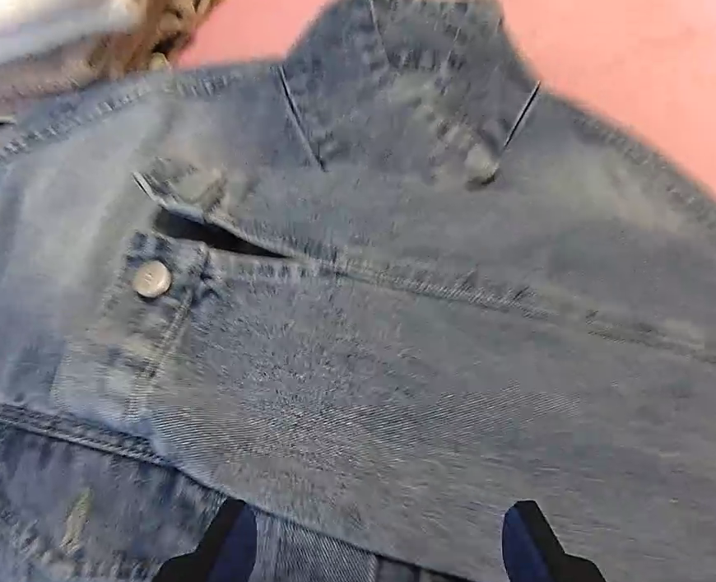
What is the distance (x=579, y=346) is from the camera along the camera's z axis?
0.659 ft

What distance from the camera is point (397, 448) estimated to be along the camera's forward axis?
180mm

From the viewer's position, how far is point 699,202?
24.3 centimetres

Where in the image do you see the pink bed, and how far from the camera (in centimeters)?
(664, 16), 37.1 centimeters

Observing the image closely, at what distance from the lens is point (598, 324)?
20.6 centimetres

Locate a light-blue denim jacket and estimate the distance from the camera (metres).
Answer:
(376, 361), 0.194 metres

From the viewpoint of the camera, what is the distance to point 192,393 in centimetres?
18.4

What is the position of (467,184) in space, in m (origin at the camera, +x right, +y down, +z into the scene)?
(0.051, -0.052, 0.236)

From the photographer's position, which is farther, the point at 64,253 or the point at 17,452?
the point at 64,253

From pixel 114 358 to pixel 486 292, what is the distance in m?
0.156

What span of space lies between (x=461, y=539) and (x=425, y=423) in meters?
0.046

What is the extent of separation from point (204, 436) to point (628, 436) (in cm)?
17.0

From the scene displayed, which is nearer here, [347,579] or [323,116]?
[347,579]

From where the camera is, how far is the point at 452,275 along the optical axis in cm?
21.3

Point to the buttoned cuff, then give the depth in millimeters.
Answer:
[154, 279], 205 millimeters

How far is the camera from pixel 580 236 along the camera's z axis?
0.226 meters

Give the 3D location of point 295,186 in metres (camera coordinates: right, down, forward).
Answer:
(-0.029, -0.049, 0.232)

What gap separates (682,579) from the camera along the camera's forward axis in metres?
0.149

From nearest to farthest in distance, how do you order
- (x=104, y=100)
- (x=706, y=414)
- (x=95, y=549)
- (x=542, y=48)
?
1. (x=95, y=549)
2. (x=706, y=414)
3. (x=104, y=100)
4. (x=542, y=48)

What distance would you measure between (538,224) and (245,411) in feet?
0.509
